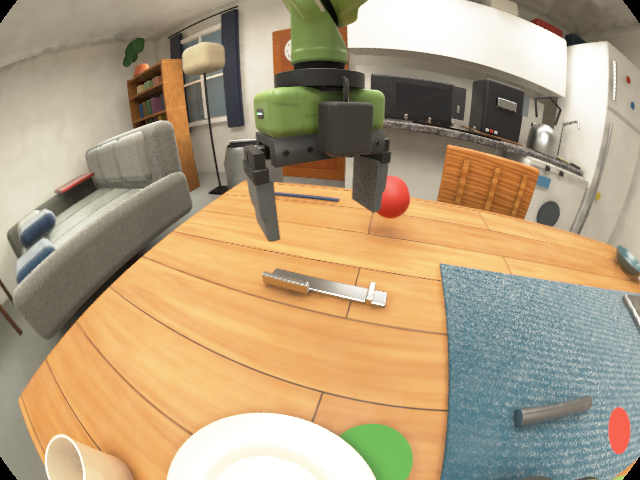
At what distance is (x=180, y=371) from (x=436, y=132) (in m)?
1.781

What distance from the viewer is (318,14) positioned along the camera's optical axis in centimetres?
10.4

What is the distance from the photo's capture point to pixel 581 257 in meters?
0.431

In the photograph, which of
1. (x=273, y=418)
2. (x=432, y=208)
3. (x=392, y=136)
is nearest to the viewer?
(x=273, y=418)

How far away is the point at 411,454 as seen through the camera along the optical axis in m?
0.171

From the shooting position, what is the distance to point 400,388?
25.4cm

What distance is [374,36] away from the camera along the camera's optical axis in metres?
1.397

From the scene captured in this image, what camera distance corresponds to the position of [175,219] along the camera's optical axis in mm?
1659

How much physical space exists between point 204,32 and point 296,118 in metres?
3.997

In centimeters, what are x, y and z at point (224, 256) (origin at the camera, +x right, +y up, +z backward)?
(-21.7, -3.8, -49.9)

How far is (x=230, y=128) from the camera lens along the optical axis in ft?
10.135

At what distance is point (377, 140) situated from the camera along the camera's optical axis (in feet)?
0.568

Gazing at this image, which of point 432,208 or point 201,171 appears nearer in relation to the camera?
point 432,208

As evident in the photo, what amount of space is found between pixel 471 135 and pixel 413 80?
586 mm

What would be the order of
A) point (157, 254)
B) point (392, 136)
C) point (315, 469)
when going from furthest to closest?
1. point (392, 136)
2. point (157, 254)
3. point (315, 469)

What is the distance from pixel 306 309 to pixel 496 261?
467 millimetres

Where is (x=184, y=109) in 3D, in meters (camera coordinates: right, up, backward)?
(-1.798, 1.731, -2.387)

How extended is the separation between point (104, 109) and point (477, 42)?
4757mm

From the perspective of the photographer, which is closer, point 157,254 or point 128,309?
point 128,309

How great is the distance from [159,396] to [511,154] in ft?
7.765

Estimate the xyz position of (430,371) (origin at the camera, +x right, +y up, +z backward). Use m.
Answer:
(0.157, -0.187, -0.269)

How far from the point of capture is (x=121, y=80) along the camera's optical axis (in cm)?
213.7

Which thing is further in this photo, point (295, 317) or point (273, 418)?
point (295, 317)
